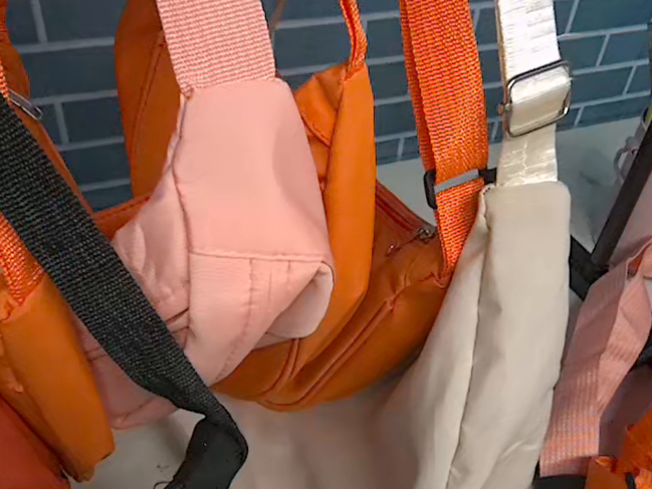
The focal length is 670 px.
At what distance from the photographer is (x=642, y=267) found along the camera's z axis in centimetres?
54.2

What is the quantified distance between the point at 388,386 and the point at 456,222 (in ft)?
0.431

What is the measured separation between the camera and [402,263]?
35.7 cm

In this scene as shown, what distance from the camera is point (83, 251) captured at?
0.760 feet

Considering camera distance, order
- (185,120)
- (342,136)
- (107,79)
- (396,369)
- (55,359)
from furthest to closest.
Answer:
(107,79)
(396,369)
(342,136)
(55,359)
(185,120)

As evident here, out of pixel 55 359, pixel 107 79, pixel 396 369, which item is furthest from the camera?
pixel 107 79

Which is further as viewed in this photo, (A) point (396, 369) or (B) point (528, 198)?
(A) point (396, 369)

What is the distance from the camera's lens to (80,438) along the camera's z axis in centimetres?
29.7

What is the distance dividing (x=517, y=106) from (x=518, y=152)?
19mm

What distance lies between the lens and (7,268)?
0.236 metres

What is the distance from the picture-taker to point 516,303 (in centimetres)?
29.9

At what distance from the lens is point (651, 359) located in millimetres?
523

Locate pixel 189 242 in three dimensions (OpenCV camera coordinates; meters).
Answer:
(-0.049, 0.001, 0.245)

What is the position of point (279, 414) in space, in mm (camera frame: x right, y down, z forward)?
(-31, 106, 434)

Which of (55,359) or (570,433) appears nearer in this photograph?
(55,359)

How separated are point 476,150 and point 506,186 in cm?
2.0

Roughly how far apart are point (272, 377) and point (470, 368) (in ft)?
0.416

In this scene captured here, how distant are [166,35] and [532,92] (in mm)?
140

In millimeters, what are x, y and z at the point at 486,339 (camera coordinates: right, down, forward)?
(73, 43, 303)

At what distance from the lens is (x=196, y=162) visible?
241 mm

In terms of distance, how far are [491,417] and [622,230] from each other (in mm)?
318

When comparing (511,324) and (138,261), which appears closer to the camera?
(138,261)

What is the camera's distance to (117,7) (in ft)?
1.788
